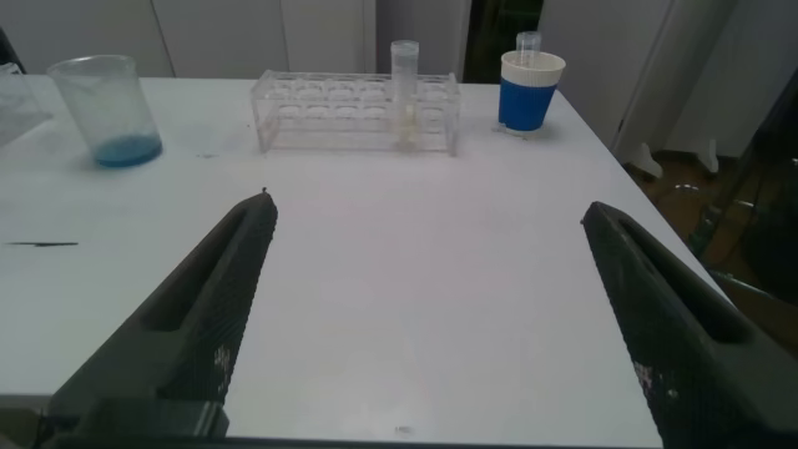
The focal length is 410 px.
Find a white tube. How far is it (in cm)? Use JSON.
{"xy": [404, 92], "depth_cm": 46.9}
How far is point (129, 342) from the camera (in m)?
0.071
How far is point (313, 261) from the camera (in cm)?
34.8
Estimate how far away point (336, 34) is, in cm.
113.1
